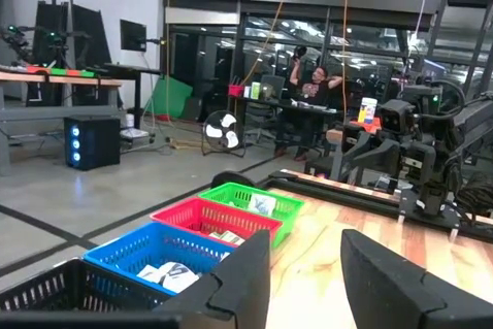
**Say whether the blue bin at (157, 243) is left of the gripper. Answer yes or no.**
Yes.

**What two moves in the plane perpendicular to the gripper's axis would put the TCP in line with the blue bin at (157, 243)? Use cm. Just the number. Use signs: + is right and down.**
(-16.6, 15.8)

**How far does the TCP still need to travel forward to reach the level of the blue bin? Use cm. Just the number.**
28.3

